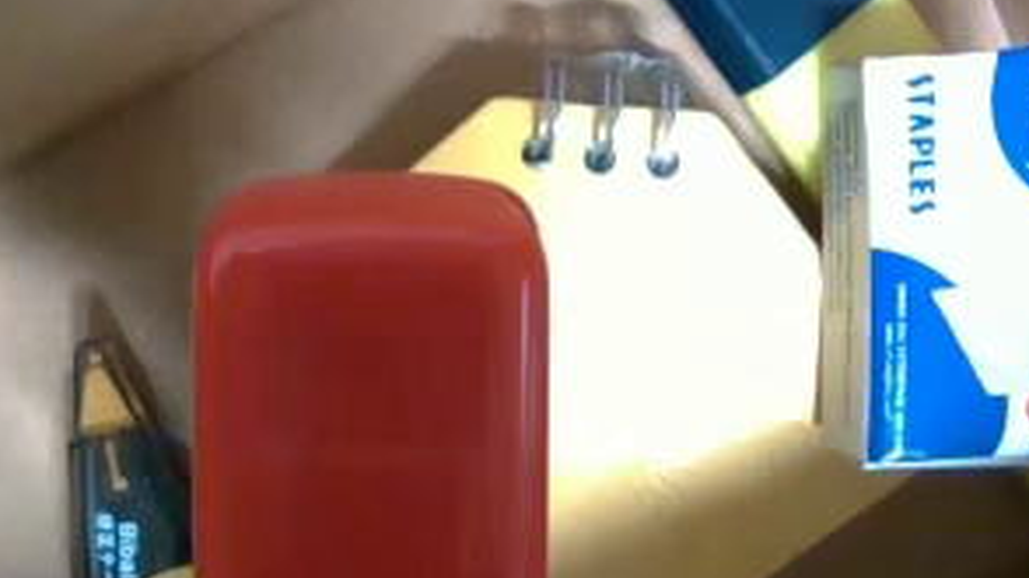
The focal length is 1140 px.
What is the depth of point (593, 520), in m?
0.165
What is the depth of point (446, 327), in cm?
6.1
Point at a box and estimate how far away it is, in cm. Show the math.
Location: (971, 134)
Opposite edges: (971, 54), (971, 464)
Size in the image = 464 − 54 = 410 px
Real size ≈ 5.1 cm
Distance from the camera = focal length × real size / size in the image = 1140 × 5.1 / 410 = 14.2 cm
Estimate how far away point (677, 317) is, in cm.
15.8
